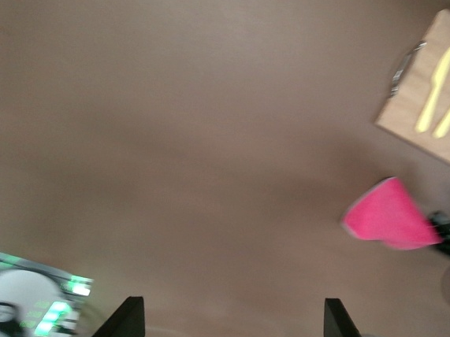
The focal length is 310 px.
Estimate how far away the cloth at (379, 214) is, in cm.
70.8
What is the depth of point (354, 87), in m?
0.615
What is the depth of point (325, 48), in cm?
58.1
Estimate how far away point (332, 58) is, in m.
0.589
